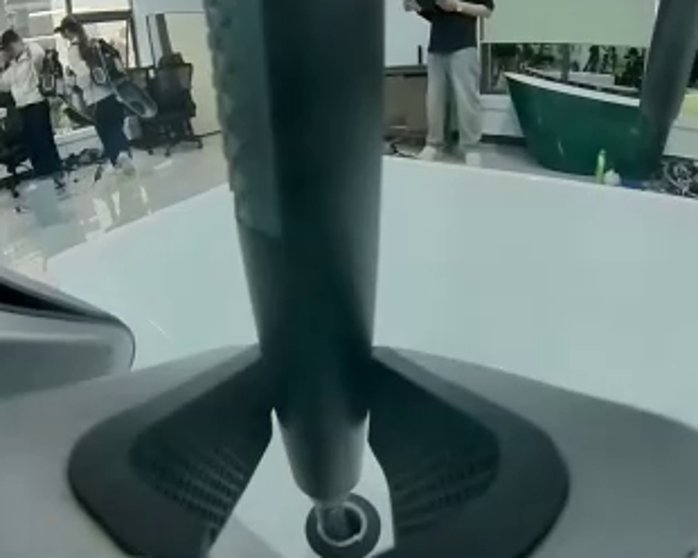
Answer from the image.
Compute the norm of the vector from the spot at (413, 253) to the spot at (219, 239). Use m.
0.40 meters
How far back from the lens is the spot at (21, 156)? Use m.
2.48 meters
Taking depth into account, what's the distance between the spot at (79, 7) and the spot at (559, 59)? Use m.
5.46 meters
